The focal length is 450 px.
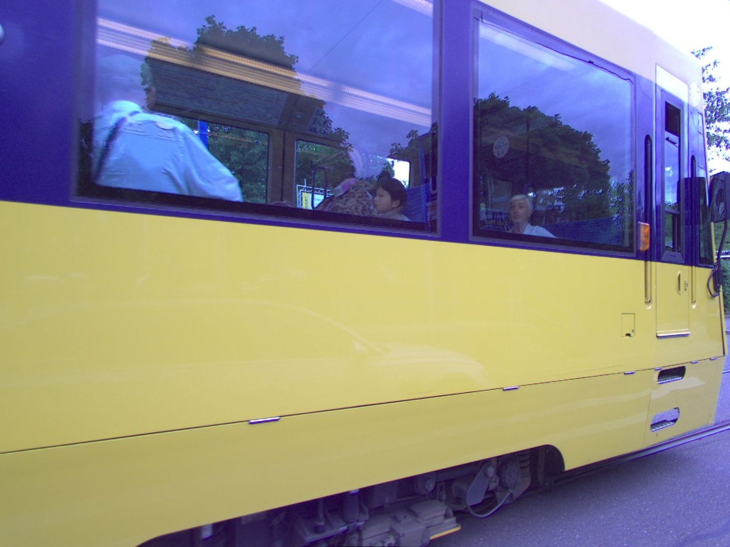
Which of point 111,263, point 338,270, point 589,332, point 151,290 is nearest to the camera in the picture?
point 111,263

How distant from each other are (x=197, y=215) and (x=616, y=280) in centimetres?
259

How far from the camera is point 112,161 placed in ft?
4.73

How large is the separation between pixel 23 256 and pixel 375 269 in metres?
1.24

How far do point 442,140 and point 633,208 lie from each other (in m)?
1.69

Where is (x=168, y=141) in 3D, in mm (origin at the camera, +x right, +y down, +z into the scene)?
(-672, -434, 1538)

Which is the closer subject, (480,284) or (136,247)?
(136,247)

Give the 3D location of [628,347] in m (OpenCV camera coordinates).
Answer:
(1.75, 0.47, 2.97)

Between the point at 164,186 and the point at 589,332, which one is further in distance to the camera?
the point at 589,332

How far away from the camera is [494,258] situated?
235 cm

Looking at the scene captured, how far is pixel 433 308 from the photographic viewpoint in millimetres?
2143

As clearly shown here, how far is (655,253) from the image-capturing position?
3255mm

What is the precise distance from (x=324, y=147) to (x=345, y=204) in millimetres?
336

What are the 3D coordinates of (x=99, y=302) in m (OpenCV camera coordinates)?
(-0.86, 0.09, 1.45)

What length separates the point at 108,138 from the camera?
1426mm

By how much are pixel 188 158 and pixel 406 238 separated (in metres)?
0.98

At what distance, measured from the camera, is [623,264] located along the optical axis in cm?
297

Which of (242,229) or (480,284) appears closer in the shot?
(242,229)

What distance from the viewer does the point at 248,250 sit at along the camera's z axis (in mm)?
1641

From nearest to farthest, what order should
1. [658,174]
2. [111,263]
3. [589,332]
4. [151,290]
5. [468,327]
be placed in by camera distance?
[111,263]
[151,290]
[468,327]
[589,332]
[658,174]

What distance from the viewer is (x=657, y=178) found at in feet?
10.6

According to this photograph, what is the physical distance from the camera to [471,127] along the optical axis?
210 centimetres

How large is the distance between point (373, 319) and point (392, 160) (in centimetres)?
70
